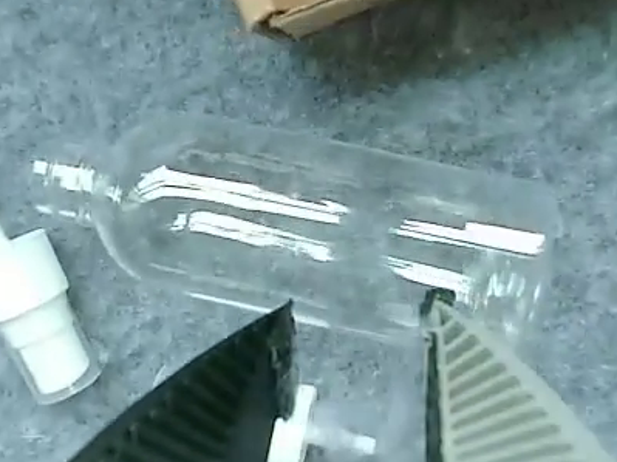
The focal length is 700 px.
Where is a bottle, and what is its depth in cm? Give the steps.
Position in the image: (232, 212)
Opposite edges: (32, 171), (546, 279)
Size in the image = sqrt((546 - 32)^2 + (279 - 171)^2) = 525 px
True size ≈ 13.3 cm
Depth = focal length * true size / size in the image = 700 * 13.3 / 525 = 17.7 cm
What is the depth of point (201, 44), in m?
0.17
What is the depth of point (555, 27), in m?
0.16
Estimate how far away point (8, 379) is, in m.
0.19
